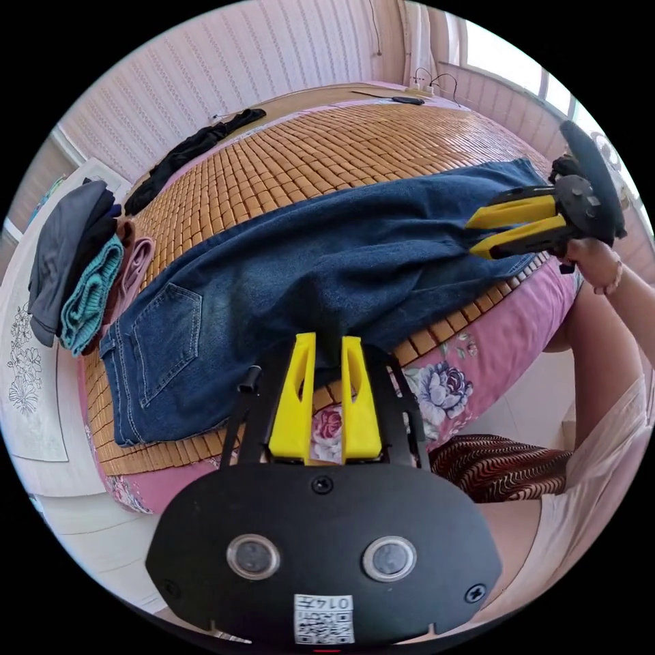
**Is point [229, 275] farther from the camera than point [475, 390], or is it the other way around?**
point [229, 275]

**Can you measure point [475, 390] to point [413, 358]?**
approx. 99 millimeters

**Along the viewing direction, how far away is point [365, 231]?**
approx. 237 millimeters

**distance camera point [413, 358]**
approx. 211 millimeters

